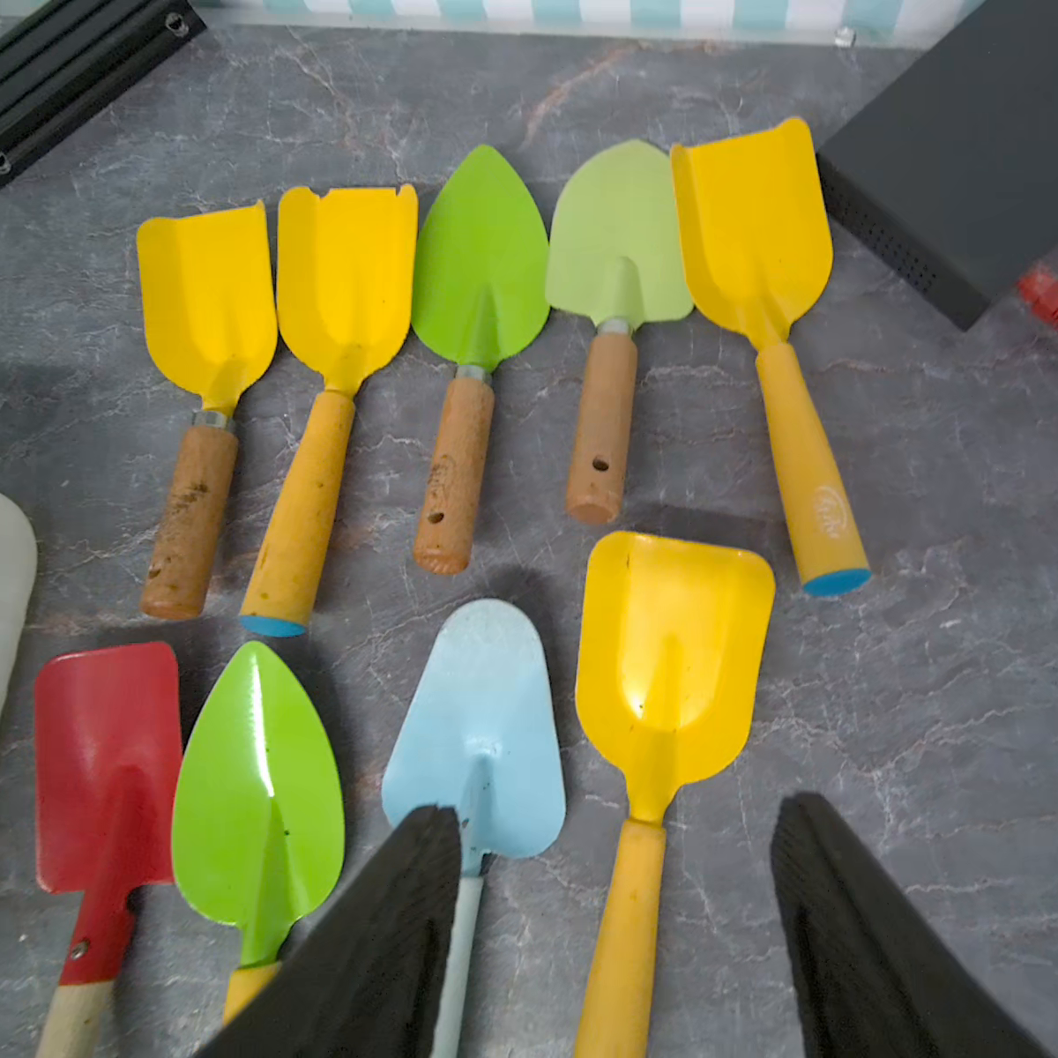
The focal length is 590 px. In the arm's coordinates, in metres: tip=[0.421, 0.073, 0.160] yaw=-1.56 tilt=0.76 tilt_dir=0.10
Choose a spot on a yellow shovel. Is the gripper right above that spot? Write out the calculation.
Yellow shovel: pixel (669, 678)
Where the gripper would land: (651, 769)
Gap right in the picture ~ 0.007 m
Gap up in the picture ~ 0.033 m
Picture right, in the arm's axes = (cos(yaw), sin(yaw)) = (cos(-1.56), sin(-1.56)) = (0.011, -1.000)
Picture up, in the arm's axes = (-sin(yaw), cos(yaw)) = (1.000, 0.011)
Move = gap right * picture right + gap up * picture up = 0.007 * (0.011, -1.000) + 0.033 * (1.000, 0.011) = (0.033, -0.007) m
Target = tip + move = (0.421, 0.073) + (0.033, -0.007) = (0.454, 0.066) m
Distance to move = sqrt(0.033**2 + (-0.007)**2) = 0.034 m
Lined up (within 0.02 m)? 0.034 >= 0.02, so no
